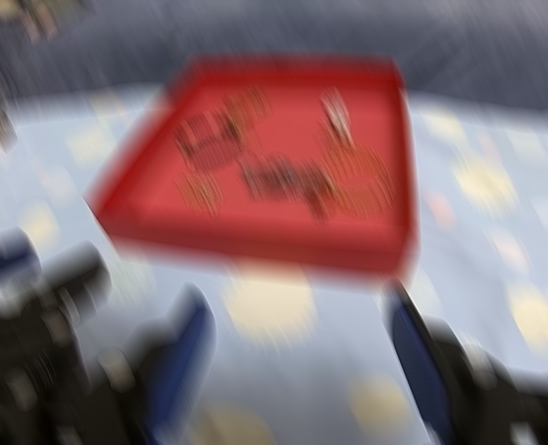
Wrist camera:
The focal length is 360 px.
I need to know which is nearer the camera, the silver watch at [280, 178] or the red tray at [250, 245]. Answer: red tray
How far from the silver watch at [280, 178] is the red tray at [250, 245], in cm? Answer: 8.3
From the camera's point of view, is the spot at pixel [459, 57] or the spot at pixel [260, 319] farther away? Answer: spot at pixel [459, 57]
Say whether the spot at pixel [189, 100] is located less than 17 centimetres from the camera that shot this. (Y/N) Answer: N
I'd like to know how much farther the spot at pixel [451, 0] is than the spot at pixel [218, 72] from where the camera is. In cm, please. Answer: 28.1
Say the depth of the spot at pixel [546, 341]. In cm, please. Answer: 18.9
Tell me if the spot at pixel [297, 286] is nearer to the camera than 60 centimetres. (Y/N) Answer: Y
